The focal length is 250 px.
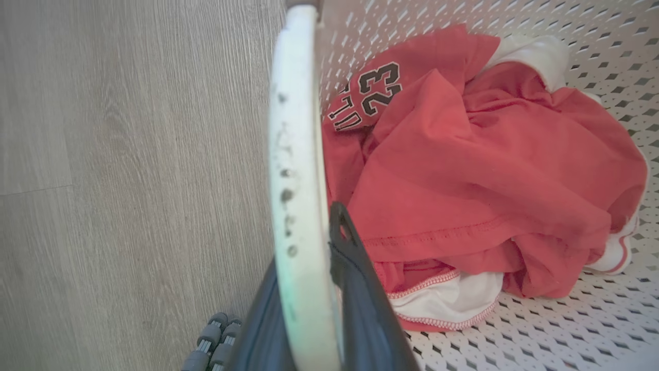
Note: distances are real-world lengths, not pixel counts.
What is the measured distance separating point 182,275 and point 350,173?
31.3 centimetres

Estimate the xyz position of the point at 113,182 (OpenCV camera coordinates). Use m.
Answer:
(-0.295, 0.009, 0.337)

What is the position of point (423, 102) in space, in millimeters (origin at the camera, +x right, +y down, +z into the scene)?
(49, -38, 128)

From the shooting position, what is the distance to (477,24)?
0.556ft

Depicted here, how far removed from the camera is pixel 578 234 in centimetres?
14.8

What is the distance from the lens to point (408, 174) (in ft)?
0.467

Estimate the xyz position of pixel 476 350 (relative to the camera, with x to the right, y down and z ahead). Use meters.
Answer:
(0.096, 0.113, 0.157)

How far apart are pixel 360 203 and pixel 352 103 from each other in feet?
0.228

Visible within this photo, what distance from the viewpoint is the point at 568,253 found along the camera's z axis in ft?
0.537

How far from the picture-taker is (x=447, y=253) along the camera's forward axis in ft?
0.495

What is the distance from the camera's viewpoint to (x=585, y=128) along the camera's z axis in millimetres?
171

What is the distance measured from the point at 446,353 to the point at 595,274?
151 millimetres

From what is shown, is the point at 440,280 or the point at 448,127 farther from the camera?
the point at 440,280

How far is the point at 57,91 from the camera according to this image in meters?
0.326

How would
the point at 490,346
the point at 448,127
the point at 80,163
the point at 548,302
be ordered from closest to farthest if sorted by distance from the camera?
the point at 448,127, the point at 490,346, the point at 548,302, the point at 80,163

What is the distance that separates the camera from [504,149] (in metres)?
0.152

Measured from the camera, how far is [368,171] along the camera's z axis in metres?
0.149

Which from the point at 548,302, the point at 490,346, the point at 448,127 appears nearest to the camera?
the point at 448,127

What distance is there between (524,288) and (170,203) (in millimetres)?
400

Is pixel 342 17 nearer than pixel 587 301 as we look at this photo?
Yes

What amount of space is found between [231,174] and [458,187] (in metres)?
0.295

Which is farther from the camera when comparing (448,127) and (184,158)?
(184,158)

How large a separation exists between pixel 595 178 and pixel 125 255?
514 millimetres
